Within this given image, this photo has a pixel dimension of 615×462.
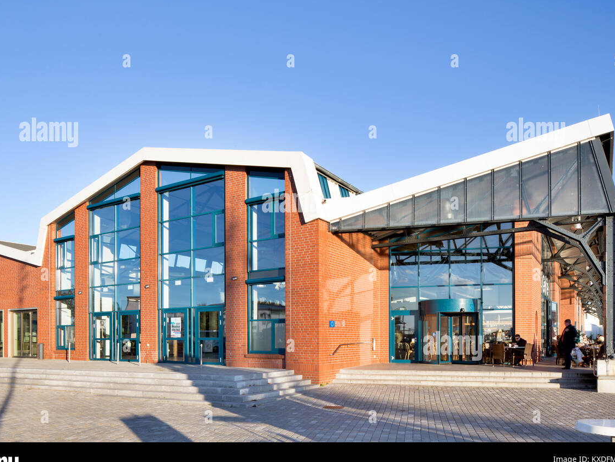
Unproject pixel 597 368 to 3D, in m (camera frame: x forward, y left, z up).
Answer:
(14.98, -7.68, -3.65)

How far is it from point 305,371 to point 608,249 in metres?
9.16

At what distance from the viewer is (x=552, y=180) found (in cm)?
1571

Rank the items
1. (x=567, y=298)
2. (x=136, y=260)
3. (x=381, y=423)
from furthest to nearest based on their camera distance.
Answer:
(x=567, y=298), (x=136, y=260), (x=381, y=423)

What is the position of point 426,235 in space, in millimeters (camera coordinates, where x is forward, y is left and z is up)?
(21283, -4524, -156)

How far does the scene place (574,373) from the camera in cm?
1611

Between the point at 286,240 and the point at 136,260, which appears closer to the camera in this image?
the point at 286,240

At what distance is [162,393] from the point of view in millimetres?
14486

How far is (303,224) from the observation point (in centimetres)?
1730

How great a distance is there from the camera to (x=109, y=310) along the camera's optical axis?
2279cm

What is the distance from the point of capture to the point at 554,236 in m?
16.4

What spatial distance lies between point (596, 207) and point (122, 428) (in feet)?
42.8

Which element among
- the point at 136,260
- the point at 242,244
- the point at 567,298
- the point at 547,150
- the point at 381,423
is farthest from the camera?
the point at 567,298

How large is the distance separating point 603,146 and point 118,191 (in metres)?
17.8

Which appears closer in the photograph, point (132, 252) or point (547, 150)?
point (547, 150)

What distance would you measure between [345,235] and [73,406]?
385 inches

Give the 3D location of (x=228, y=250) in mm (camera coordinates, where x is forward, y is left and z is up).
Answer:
(18900, 2709, -662)

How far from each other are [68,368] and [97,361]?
3751mm

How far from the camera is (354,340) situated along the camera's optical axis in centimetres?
1918

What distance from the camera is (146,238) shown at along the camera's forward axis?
2133 cm

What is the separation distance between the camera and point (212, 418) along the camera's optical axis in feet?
37.1

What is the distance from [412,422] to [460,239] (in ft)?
38.0

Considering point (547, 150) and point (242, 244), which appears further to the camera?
point (242, 244)
